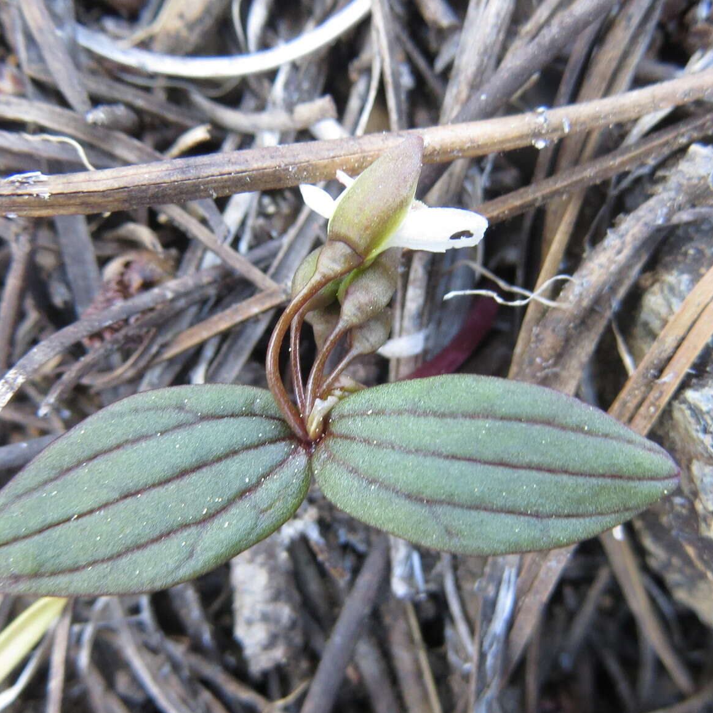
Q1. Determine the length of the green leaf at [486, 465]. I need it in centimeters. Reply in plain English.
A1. Around 2.1 cm, longest side.

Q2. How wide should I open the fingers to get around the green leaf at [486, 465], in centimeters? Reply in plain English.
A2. I'd estimate 1.0 cm.

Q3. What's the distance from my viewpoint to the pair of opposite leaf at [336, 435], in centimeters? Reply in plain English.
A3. 5.3 cm.

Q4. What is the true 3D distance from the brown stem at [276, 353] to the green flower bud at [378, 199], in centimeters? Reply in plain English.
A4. Estimated: 1.1 cm.

